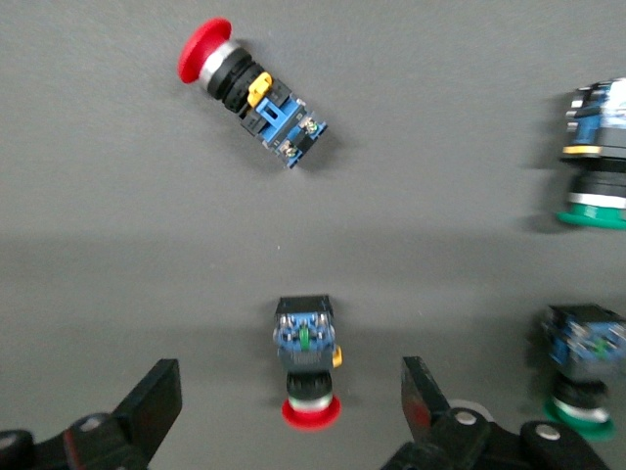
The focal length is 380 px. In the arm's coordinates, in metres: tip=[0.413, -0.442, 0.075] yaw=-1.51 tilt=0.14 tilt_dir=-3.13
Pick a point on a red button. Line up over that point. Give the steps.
Red button: at (307, 360)
Going straight down, the gripper lands at: (298, 323)
Offset right in the picture ≈ 0.005 m
Offset up in the picture ≈ -0.024 m
Picture right, in the arm's axes = (cos(yaw), sin(yaw)) = (cos(-1.51), sin(-1.51)) = (0.061, -0.998)
Picture up, in the arm's axes = (-sin(yaw), cos(yaw)) = (0.998, 0.061)
Move = offset right · picture right + offset up · picture up = 0.005 · (0.061, -0.998) + (-0.024) · (0.998, 0.061) = (-0.024, -0.006) m
Goal = tip + move = (0.413, -0.442) + (-0.024, -0.006) = (0.389, -0.448) m
Length of the move = √((-0.024)² + (-0.006)²) = 0.025 m
Lined up already (within 0.02 m)? 0.025 ≥ 0.02, so no
